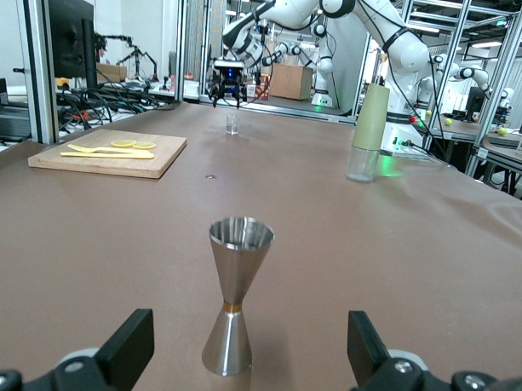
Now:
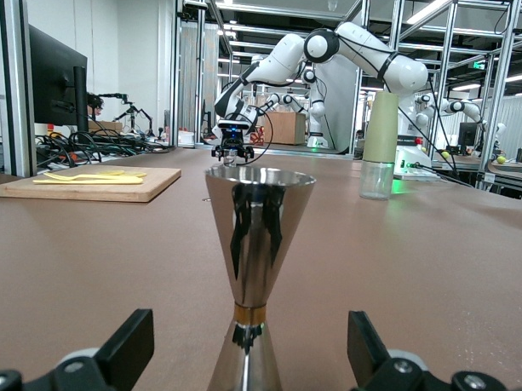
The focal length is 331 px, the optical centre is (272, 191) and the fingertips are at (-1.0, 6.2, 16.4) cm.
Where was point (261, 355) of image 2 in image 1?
[238, 336]
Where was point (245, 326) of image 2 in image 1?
[229, 314]
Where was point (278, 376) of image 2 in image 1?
[250, 349]
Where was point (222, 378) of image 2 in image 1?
[211, 351]
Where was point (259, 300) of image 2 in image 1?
[238, 298]
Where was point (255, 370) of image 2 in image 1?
[233, 347]
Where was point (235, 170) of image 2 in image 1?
[227, 225]
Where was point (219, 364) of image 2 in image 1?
[211, 338]
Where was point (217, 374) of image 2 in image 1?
[209, 346]
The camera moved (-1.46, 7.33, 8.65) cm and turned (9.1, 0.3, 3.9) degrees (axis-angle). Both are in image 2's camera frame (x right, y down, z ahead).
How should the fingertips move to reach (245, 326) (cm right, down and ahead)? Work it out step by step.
Match in image 1: (229, 314)
Lens distortion: small
Corrected for the turn = (229, 314) rotated by (-9.1, -0.3, -3.9) degrees = (235, 381)
Parallax in y = 381 - 326 = 55 px
Pixels from centre = 381 - 191 = 190 px
Depth = (focal length × move down - pixels from centre × move ahead) / parallax = (331 × 7.33 - 190 × 8.65) / 55 = (2426.23 - 1643.5) / 55 = 782.73 / 55 = 14.2 cm
Right of the camera = (x - centre x) × depth / focal length = (245 - 272) × 14.2 / 331 = -1.2 cm
Down from the camera = (y - centre y) × depth / focal length = (326 - 191) × 14.2 / 331 = 5.8 cm
Offset = (right, down, depth) - fingertips = (-1.2, 5.8, 14.2) - (-1.0, 6.2, 16.4) = (-0.2, -0.4, -2.2) cm
Would closing now pinch that exact spot? yes
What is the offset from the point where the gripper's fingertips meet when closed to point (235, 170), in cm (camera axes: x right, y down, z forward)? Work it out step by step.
Match in image 1: (227, 225)
Lens distortion: small
Corrected for the turn = (227, 225) rotated by (-9.1, -0.3, -3.9) degrees = (228, 283)
Parallax in y = 283 - 170 = 113 px
Pixels from centre = 283 - 191 = 92 px
Depth = (focal length × move down - pixels from centre × move ahead) / parallax = (331 × 7.33 - 92 × 8.65) / 113 = (2426.23 - 795.8) / 113 = 1630.43 / 113 = 14.4 cm
Right of the camera = (x - centre x) × depth / focal length = (235 - 272) × 14.4 / 331 = -1.6 cm
Down from the camera = (y - centre y) × depth / focal length = (170 - 191) × 14.4 / 331 = -0.9 cm
Offset = (right, down, depth) - fingertips = (-1.6, -0.9, 14.4) - (-1.0, 6.2, 16.4) = (-0.6, -7.1, -2.0) cm
Would closing now pinch that exact spot? no
